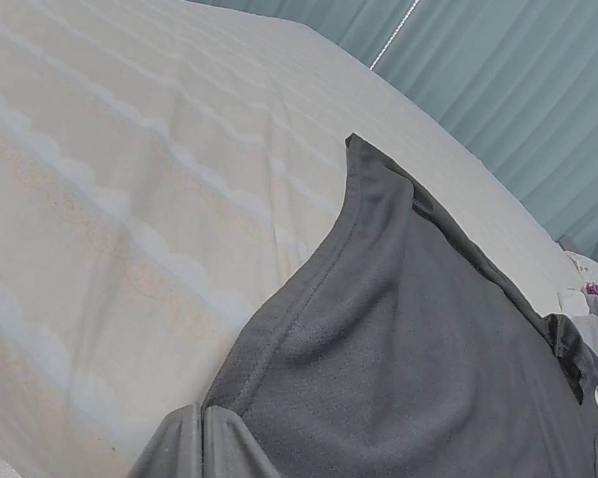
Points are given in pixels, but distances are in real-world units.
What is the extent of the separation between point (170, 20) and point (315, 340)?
0.501 m

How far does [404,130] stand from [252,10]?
4.415 ft

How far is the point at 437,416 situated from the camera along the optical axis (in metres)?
0.195

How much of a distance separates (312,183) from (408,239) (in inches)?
4.30

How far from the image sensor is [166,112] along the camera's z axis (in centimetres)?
23.7

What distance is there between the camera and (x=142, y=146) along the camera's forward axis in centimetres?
19.6

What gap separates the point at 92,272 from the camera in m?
0.129

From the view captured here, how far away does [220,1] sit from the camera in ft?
5.142

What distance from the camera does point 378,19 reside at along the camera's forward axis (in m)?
1.438

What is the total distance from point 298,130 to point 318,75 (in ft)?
1.107

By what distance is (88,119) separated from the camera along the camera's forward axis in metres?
0.183

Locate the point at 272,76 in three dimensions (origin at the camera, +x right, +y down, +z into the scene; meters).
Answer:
(-0.029, -0.234, 0.459)

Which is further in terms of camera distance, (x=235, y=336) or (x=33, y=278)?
(x=235, y=336)

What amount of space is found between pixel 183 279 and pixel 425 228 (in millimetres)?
302

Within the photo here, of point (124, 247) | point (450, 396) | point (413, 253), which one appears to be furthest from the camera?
point (413, 253)

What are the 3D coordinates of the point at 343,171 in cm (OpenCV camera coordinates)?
(4.7, -6.9, 35.1)

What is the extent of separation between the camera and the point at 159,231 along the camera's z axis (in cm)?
16.4

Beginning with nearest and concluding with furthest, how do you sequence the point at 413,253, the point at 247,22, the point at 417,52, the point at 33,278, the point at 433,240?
the point at 33,278 → the point at 413,253 → the point at 433,240 → the point at 247,22 → the point at 417,52

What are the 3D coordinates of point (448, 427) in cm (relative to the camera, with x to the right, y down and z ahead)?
(9.8, 11.3, 19.2)

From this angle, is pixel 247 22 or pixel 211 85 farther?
pixel 247 22

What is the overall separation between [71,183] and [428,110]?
1.721 meters

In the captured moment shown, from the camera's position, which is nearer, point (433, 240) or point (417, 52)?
point (433, 240)

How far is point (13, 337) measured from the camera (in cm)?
10.0
